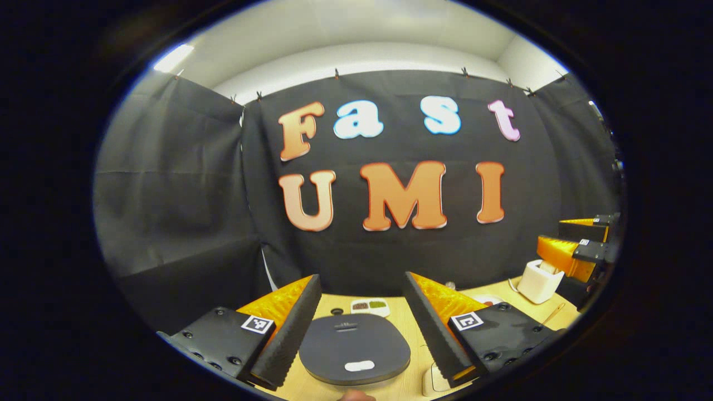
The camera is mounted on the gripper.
### Find the distance between the point at <243, 195> and the camera. (in cm)
92.2 centimeters

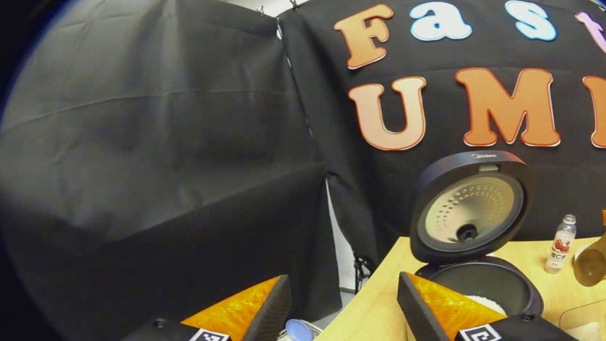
### Find the distance between the point at <512, 203> and the camera. (in cm)
26.7 centimeters

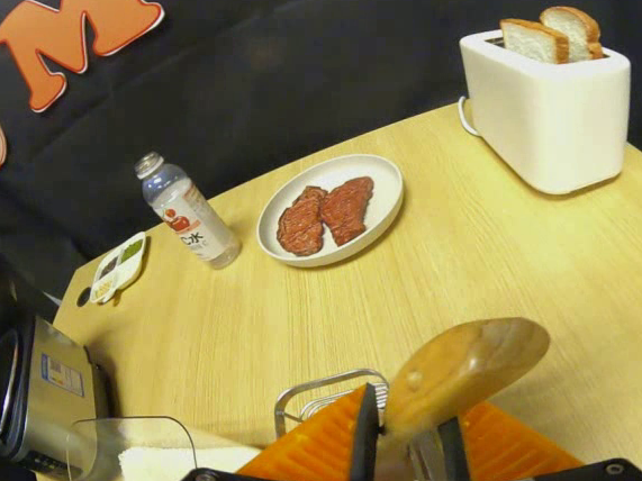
### Find the distance between the point at <132, 47> and the camera. (in cm)
47.5 centimeters

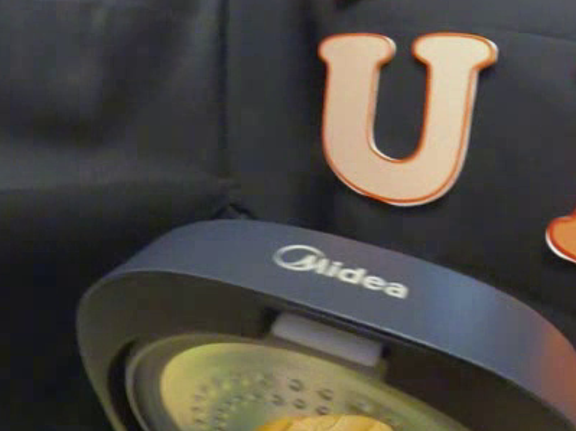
### Find the distance between the point at <55, 28> and the camera. (in cm)
70.9 centimeters

